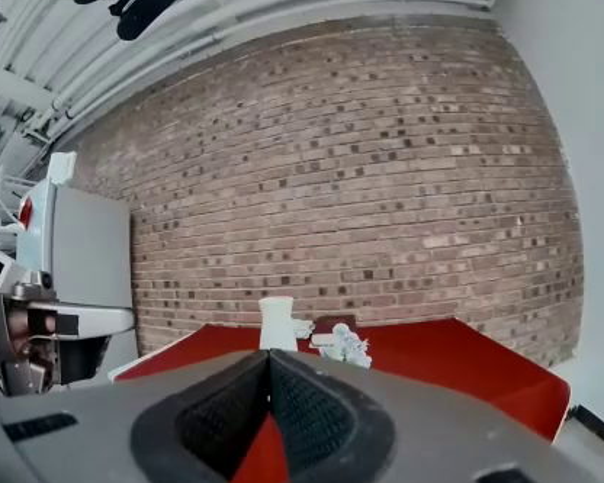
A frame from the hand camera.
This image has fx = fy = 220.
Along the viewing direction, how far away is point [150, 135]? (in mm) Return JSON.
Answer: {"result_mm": 1215}
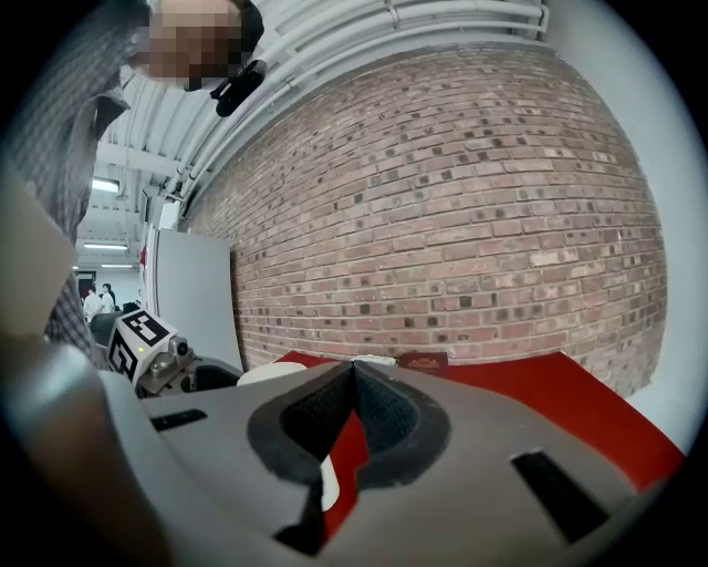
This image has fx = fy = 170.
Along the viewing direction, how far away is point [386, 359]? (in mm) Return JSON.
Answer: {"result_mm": 557}
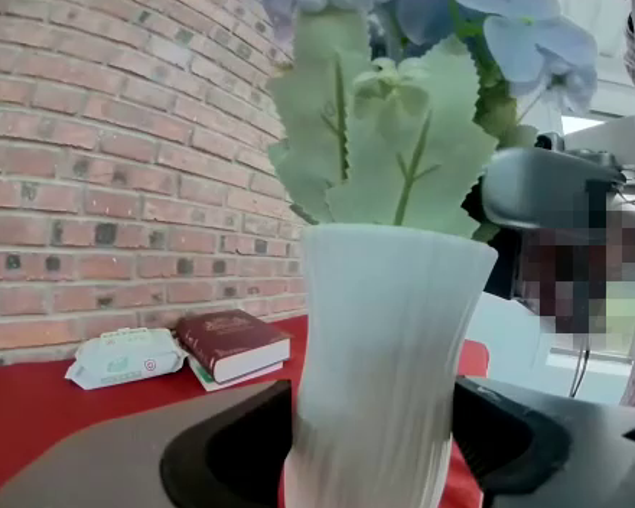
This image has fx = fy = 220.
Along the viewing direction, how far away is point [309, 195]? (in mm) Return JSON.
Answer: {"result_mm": 93}
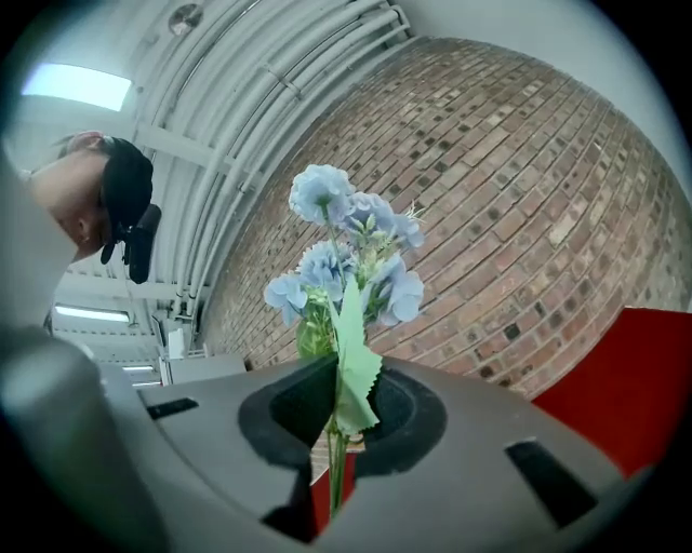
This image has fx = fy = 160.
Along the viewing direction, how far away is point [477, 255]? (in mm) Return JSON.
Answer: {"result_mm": 384}
